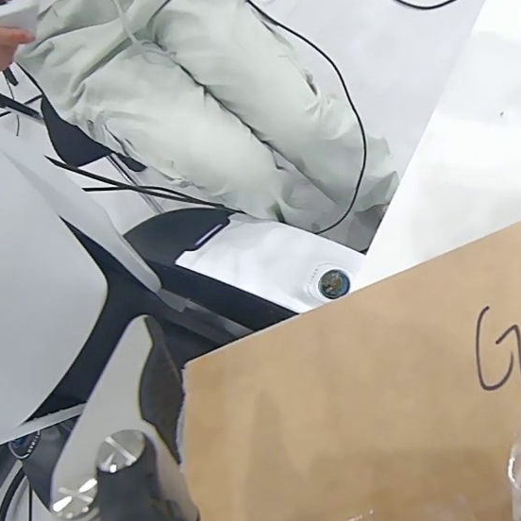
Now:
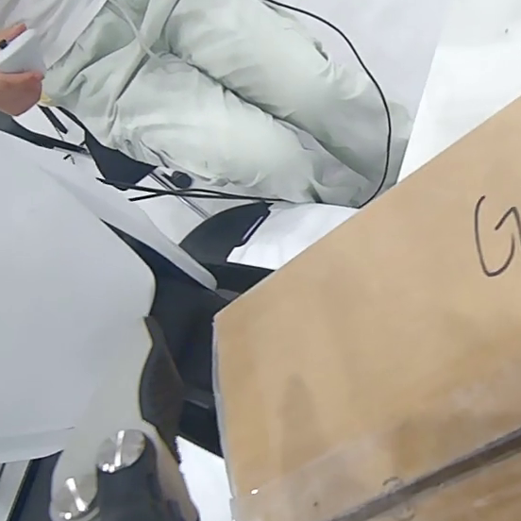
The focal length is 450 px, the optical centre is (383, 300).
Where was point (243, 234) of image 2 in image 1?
[196, 239]
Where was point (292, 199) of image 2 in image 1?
[255, 214]
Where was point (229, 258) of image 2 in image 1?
[178, 261]
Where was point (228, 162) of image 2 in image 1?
[196, 167]
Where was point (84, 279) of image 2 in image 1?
[34, 287]
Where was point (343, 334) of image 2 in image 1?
[329, 416]
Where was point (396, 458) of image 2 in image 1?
out of view
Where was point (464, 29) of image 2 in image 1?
[463, 100]
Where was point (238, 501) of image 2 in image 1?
out of view
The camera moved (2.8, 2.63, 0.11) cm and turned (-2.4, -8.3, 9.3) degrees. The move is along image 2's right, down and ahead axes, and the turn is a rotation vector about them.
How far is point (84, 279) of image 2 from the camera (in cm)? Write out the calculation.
In image 1: (34, 287)
Lens distortion: too large to triangulate
Estimated depth ≈ 30.4 cm
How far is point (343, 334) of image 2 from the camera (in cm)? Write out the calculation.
In image 1: (329, 416)
Lens distortion: small
Corrected for the turn = (329, 416) rotated by (2.4, 8.3, -9.3) degrees = (412, 398)
Disparity in x = 412 − 343 = 69 px
Pixels from centre = 412 − 383 = 29 px
Depth = (focal length × move right − pixels from centre × move ahead) / disparity = (450 × 2.8 − 29 × 0.11) / 69 = (1260 − 3.19) / 69 = 1256.81 / 69 = 18.2 cm
